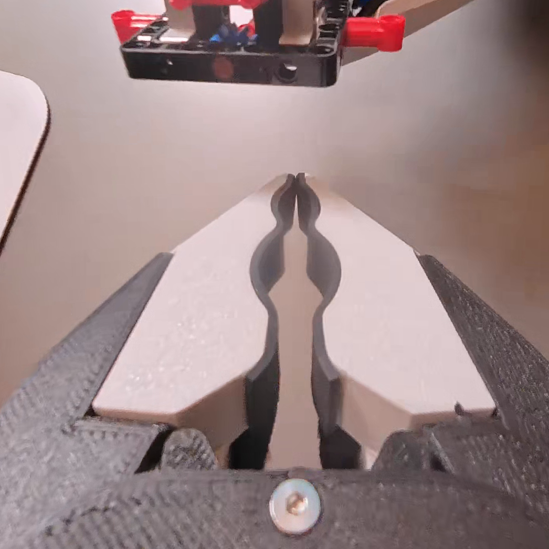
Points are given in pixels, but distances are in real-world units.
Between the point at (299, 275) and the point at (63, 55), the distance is 20.7 centimetres.
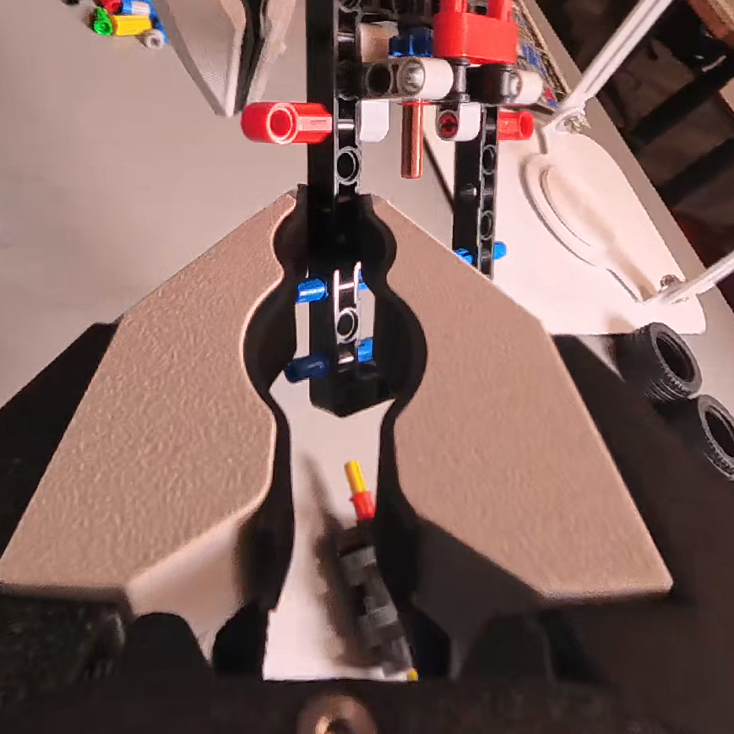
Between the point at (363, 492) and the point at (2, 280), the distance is 12.2 centimetres.
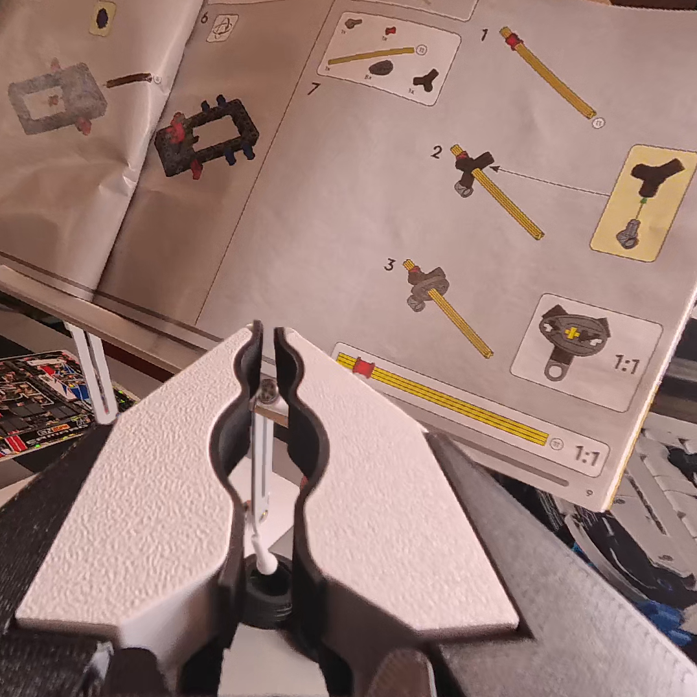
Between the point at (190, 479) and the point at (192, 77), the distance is 26.0 centimetres.
